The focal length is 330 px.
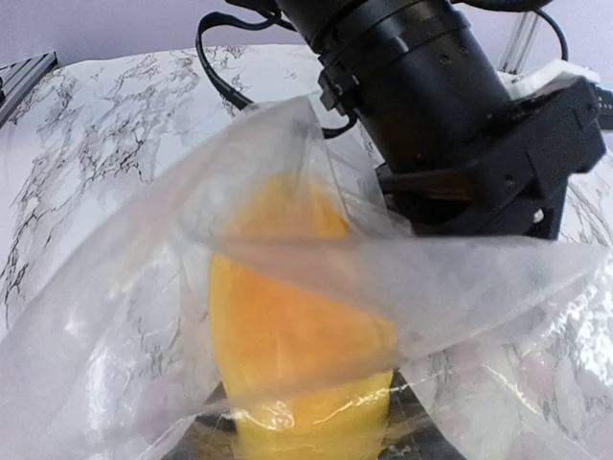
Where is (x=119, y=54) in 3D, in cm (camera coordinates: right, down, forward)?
(-23.9, -23.0, 35.3)

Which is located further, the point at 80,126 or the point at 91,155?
the point at 80,126

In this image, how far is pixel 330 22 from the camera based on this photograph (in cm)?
9.6

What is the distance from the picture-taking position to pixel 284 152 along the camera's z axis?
0.196m

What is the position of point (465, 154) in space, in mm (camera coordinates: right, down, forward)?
(45, -20, 81)

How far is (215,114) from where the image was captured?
0.738ft

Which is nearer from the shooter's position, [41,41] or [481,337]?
[481,337]

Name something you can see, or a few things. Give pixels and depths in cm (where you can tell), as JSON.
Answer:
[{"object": "crumpled zip-top bag", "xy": [115, 326], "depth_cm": 12.0}, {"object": "orange-yellow fruit", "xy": [287, 335]}]

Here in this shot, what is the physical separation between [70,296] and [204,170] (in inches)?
3.99

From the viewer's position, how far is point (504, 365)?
0.123m

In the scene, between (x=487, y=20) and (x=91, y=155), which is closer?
(x=91, y=155)

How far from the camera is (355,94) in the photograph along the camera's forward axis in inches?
4.20

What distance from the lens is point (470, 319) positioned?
0.133 m

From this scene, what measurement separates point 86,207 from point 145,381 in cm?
10.6

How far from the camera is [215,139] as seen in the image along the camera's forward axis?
0.671 ft

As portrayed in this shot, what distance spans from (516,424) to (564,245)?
0.128m

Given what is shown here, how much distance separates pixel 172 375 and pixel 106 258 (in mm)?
67

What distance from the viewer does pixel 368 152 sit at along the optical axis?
20.9 centimetres
